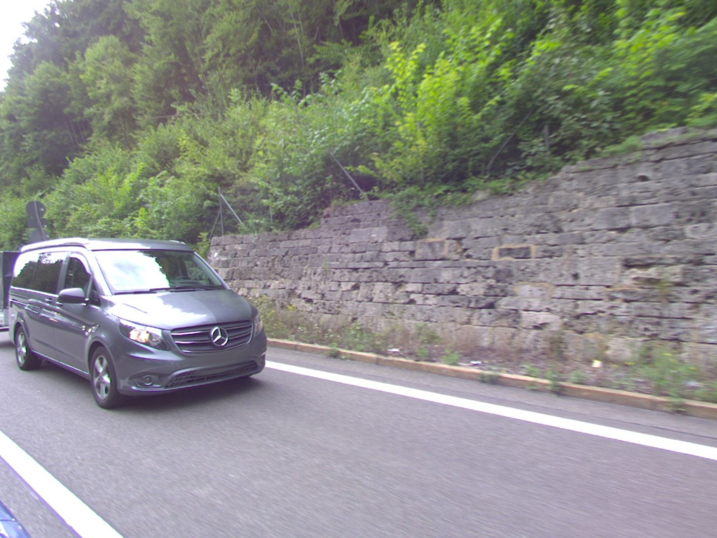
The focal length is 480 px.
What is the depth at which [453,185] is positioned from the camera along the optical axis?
28.1 feet

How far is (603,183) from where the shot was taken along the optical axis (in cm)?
658

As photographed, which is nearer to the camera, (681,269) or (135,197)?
(681,269)

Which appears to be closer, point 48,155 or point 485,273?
point 485,273

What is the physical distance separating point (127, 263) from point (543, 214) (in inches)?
276

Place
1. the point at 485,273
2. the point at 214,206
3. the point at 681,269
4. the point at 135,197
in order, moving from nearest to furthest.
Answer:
the point at 681,269 < the point at 485,273 < the point at 214,206 < the point at 135,197

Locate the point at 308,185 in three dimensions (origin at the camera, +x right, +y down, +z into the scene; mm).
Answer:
(-1160, -1880, 10918)

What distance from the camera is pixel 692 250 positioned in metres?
5.68

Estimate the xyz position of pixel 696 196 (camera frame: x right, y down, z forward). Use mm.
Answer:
(4143, -862, 5781)

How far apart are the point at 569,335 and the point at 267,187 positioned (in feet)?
24.8

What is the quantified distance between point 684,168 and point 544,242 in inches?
74.9

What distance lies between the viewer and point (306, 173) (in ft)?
37.7

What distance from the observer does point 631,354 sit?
19.1ft

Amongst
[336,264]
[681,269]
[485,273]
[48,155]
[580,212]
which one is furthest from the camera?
[48,155]

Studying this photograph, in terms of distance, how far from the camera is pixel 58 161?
60.4 m

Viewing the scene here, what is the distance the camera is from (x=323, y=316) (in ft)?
31.0

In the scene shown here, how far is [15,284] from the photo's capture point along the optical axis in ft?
25.0

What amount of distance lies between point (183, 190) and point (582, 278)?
515 inches

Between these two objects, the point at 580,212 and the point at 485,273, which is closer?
the point at 580,212

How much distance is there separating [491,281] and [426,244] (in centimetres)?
145

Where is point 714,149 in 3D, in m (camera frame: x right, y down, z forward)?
(4.36, -1.42, 5.77)

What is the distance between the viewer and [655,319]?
5768mm

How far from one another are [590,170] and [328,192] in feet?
19.1
